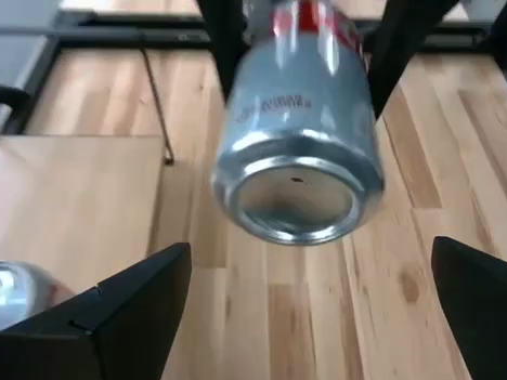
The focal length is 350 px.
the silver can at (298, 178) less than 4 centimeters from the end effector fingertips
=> yes
